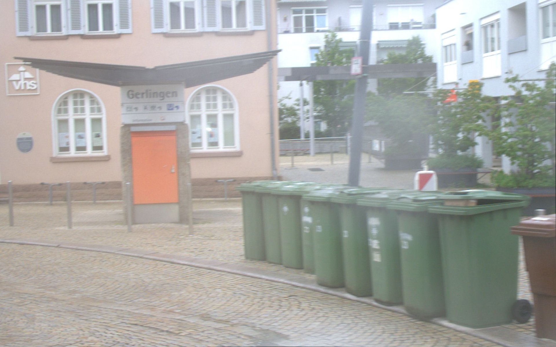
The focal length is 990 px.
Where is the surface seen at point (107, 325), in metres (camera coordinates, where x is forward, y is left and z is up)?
(10.05, 1.71, -1.57)

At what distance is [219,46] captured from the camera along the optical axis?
98.6 feet

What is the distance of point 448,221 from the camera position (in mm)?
8190

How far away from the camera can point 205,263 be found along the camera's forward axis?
13.7m

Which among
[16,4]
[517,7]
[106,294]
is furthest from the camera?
[517,7]

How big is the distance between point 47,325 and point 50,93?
2048 cm

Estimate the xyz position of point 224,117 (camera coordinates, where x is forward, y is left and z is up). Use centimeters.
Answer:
(3071, 159, 162)

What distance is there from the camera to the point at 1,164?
3300 cm

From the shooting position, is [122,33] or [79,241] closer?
[79,241]

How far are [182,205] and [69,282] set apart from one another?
7.05m

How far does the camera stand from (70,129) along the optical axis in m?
30.4

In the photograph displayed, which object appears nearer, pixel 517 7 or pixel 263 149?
pixel 263 149

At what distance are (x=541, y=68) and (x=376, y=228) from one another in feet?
82.3

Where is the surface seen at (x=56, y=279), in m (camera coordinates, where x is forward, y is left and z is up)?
(13.48, 2.99, -1.48)

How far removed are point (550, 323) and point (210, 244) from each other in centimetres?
954

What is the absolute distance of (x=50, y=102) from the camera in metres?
29.8

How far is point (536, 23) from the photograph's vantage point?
3585 centimetres

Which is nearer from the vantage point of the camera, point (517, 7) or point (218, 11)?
point (218, 11)

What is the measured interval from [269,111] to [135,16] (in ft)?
16.2

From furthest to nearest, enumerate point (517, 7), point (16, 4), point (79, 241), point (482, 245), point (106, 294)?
point (517, 7), point (16, 4), point (79, 241), point (106, 294), point (482, 245)

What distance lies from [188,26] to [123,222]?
10.2 m

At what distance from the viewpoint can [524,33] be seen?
118 ft

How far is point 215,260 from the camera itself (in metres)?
14.2
